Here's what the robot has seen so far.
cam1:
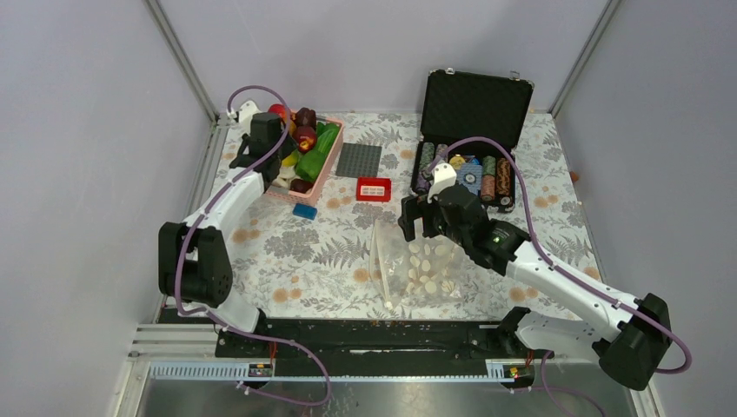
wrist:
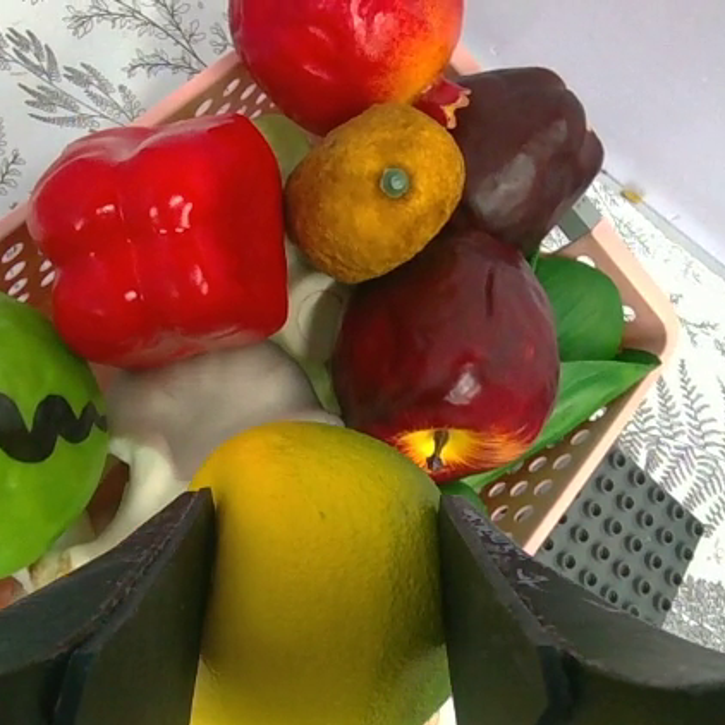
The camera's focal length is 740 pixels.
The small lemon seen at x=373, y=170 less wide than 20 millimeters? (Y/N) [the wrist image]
N

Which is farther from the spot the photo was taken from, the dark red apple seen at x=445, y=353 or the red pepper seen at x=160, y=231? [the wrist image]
the dark red apple

